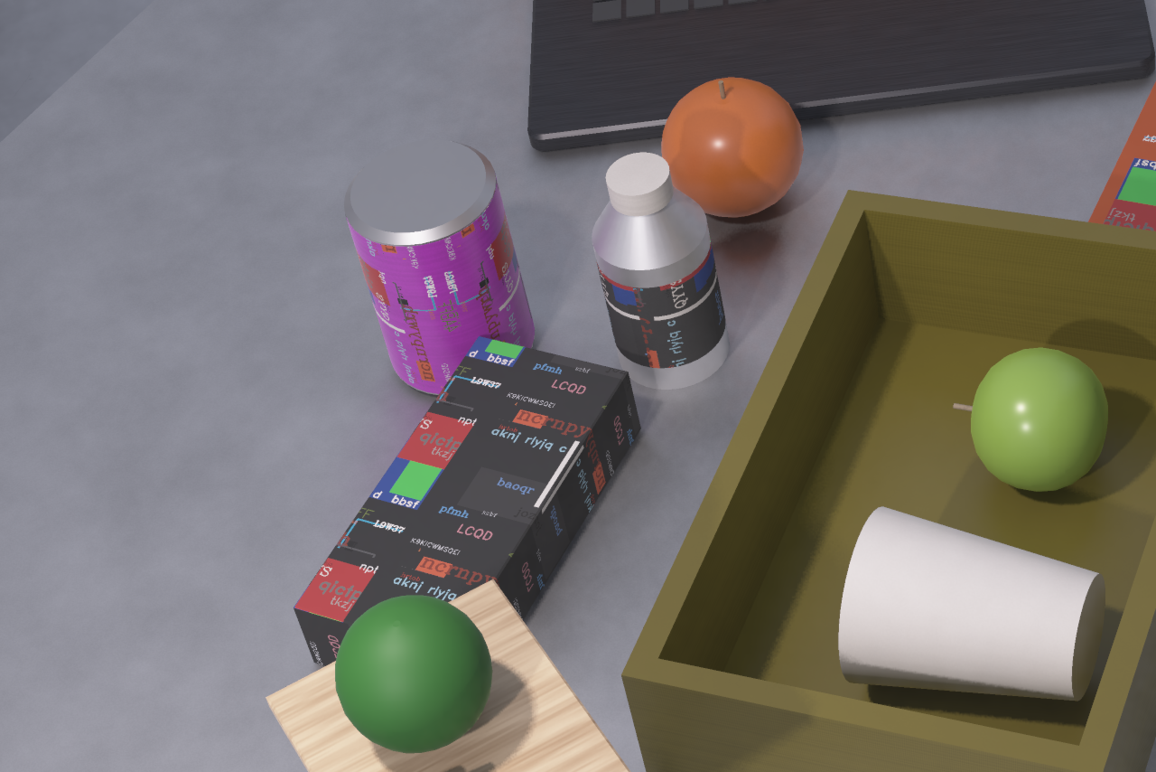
> which is nearer, point (x=284, y=745) or the ball at (x=413, y=673)
The ball at (x=413, y=673).
> what is distance between the cup at (x=965, y=614) and the ball at (x=413, y=673)
A rough figure will do. Say it as you would aloud.
Twenty-seven centimetres.
> Find the depth of the can at (x=436, y=258). A rough figure will do. Say it as you would aloud.
One hundred thirty-one centimetres.
> Estimate the distance from the camera to the cup at (x=965, y=614). A rough figure will do. Say it as you would aloud.
One hundred fifteen centimetres.
> What's the z-distance of the bottle at (x=658, y=277) from the camera? A rough figure will do. Say it as you would aloud.
One hundred thirty-one centimetres.
> Out of point (x=745, y=672) and point (x=364, y=735), which is closer in?
Point (x=364, y=735).
